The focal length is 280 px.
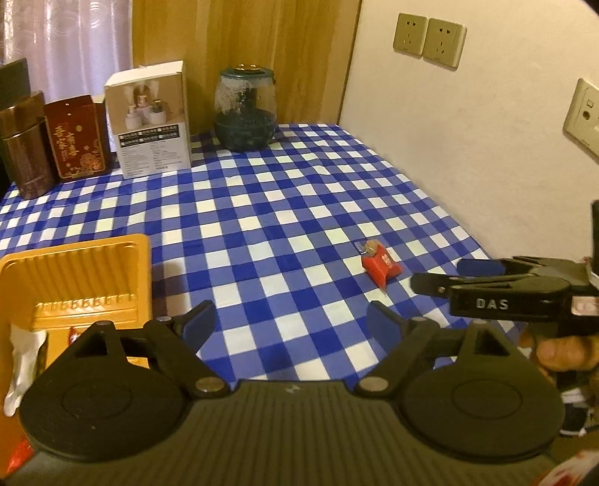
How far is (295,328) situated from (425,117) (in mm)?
454

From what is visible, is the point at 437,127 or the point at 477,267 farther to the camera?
the point at 437,127

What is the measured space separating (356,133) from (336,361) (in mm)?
582

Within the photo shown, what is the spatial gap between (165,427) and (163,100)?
462 millimetres

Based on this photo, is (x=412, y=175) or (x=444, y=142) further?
(x=412, y=175)

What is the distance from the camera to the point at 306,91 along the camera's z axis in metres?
0.63

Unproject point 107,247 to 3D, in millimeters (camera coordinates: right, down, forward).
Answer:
(-195, 11, 252)

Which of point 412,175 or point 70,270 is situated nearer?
point 70,270

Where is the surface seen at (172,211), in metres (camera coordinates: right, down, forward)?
(-0.179, -0.038, 0.394)

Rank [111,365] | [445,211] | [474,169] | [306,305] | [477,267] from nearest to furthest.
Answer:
[111,365], [477,267], [306,305], [474,169], [445,211]

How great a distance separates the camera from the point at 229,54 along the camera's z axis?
0.49 meters

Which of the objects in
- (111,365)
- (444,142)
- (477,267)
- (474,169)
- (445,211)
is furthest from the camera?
(445,211)

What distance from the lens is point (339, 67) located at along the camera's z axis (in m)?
0.60

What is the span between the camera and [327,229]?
1.310 ft

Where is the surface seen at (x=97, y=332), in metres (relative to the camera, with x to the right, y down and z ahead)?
(-0.066, 0.033, 0.075)

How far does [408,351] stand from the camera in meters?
0.07

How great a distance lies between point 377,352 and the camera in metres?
0.26

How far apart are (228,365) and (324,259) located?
0.18 m

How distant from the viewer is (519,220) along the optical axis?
12.96 inches

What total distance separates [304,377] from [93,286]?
25.4 cm

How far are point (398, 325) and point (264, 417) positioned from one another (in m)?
0.07

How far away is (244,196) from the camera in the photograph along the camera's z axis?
0.44 meters

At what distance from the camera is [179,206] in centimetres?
40.5
